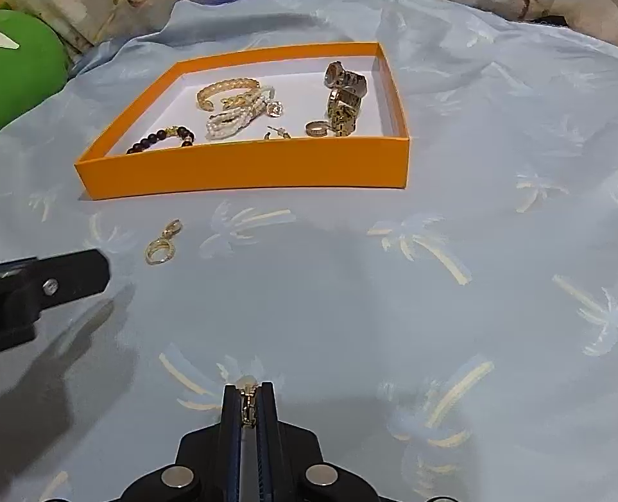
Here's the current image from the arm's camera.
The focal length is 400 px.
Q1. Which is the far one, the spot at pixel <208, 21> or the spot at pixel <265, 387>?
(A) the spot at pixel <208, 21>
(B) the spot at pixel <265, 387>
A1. A

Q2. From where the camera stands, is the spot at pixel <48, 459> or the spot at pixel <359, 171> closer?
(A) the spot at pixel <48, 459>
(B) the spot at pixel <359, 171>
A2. A

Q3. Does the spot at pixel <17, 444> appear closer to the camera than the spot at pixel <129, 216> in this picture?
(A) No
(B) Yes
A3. B

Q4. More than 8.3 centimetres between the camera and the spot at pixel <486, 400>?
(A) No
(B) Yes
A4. B

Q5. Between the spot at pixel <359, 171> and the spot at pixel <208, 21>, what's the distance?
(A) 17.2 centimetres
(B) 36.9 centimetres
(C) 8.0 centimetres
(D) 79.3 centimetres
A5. B

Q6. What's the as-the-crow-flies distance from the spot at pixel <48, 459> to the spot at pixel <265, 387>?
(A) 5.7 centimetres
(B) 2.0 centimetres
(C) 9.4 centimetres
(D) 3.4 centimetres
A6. C

